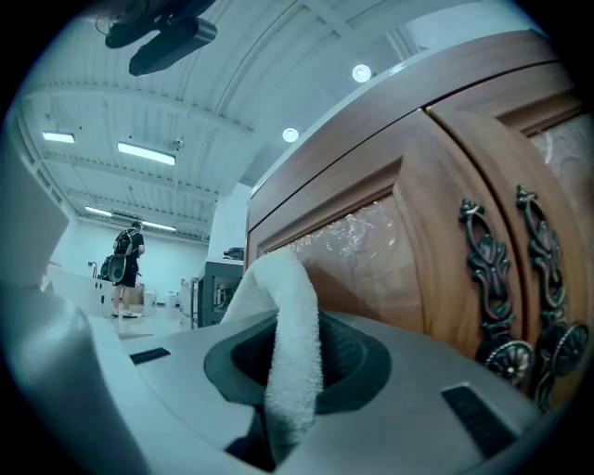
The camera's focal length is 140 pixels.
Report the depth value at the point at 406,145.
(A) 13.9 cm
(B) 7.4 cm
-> B
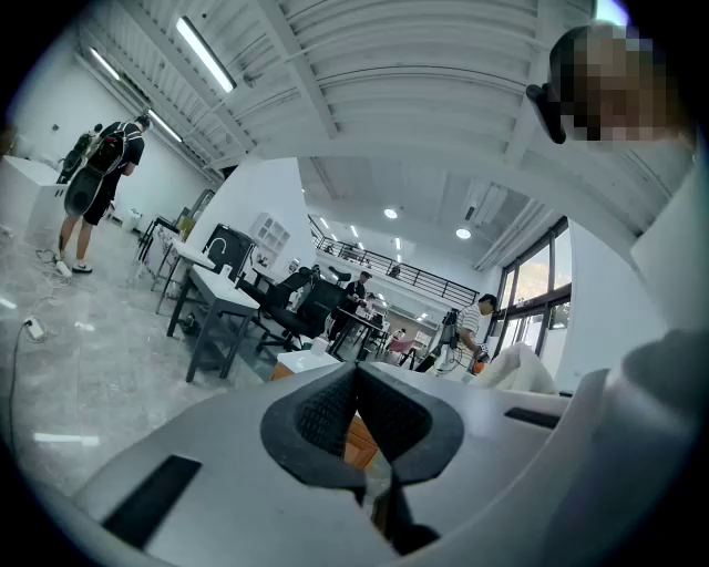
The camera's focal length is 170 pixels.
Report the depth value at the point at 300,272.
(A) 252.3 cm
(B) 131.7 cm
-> A
